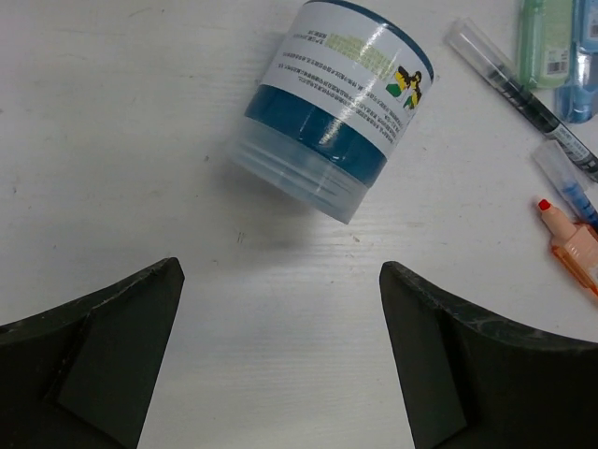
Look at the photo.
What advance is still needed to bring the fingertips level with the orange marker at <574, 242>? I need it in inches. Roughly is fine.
2in.

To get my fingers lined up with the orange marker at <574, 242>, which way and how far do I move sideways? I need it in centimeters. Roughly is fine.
Right by 18cm.

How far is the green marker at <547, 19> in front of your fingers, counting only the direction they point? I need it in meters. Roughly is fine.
0.13m.

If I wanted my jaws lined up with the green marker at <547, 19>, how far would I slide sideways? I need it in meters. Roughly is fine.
Right by 0.14m.

